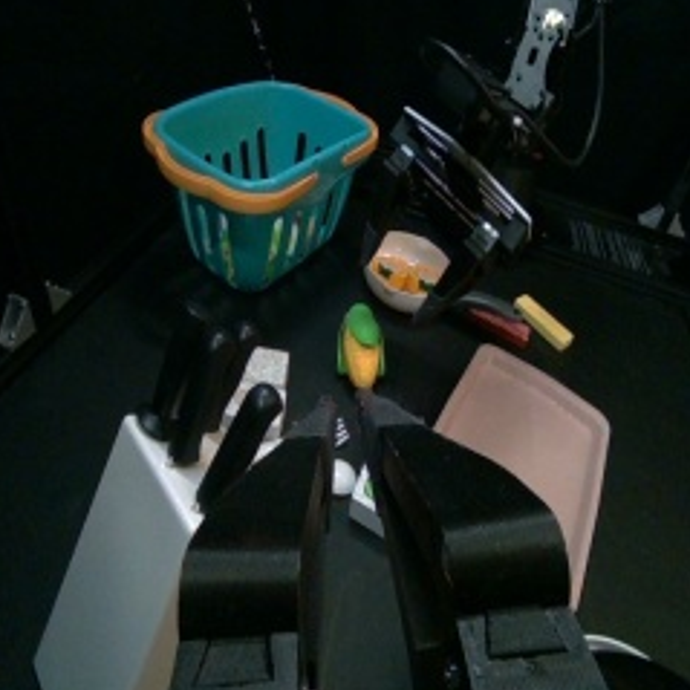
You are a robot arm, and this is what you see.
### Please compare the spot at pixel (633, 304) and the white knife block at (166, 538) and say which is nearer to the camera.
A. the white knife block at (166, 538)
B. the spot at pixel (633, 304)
A

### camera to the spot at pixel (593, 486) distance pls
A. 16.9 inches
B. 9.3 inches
A

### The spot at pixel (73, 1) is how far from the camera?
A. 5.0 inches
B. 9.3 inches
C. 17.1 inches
C

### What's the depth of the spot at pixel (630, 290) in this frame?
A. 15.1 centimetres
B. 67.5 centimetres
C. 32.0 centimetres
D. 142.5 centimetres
B

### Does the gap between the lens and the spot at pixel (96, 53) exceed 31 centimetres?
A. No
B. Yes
B

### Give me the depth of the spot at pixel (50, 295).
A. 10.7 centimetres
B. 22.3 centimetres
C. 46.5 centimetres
C

